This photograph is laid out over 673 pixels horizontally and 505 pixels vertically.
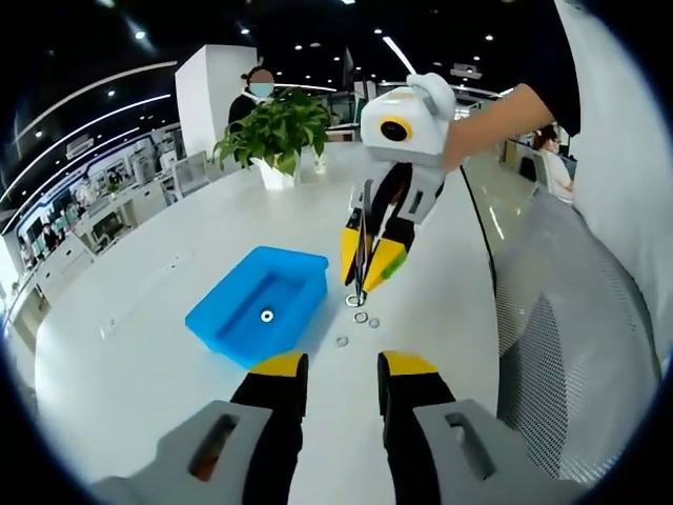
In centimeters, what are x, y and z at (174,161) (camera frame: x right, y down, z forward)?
(-248.2, -137.3, 239.6)

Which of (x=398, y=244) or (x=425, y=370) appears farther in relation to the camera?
(x=398, y=244)

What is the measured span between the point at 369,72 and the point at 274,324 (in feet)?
20.223

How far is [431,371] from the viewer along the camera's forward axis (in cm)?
8.3

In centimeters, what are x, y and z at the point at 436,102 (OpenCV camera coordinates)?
(7.8, -12.2, 13.7)

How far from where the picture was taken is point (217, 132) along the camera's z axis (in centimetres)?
234.8

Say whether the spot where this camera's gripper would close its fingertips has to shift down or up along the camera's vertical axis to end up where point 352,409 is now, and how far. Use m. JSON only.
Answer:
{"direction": "down", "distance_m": 0.087}

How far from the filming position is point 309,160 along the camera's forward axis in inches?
43.31

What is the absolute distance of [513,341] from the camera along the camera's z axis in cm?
20.4

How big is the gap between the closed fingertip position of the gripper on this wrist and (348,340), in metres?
0.130

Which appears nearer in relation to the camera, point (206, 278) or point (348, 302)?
point (348, 302)

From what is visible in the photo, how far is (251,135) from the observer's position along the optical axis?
55.5 cm

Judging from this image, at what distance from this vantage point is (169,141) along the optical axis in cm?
385.1

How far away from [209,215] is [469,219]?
732 mm

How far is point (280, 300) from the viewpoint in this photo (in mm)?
295

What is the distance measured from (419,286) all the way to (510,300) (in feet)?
0.477

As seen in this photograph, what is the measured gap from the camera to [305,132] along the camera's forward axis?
0.581 meters

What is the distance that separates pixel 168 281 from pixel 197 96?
3.293 m

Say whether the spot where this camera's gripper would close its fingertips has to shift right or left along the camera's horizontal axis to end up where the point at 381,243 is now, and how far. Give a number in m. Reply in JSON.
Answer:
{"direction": "right", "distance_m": 0.029}

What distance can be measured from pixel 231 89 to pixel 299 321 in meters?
3.504

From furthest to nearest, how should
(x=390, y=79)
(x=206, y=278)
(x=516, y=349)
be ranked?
1. (x=390, y=79)
2. (x=206, y=278)
3. (x=516, y=349)

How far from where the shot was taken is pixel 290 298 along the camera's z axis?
0.297 metres

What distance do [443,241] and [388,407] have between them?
1.219 ft

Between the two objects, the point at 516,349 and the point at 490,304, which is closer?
the point at 516,349

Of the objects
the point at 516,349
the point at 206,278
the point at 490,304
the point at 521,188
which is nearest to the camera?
the point at 516,349

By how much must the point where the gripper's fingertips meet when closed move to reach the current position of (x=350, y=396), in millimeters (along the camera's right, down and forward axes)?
(6, 79, 67)

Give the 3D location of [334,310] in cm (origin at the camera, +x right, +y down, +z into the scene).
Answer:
(-0.8, 7.3, 27.7)
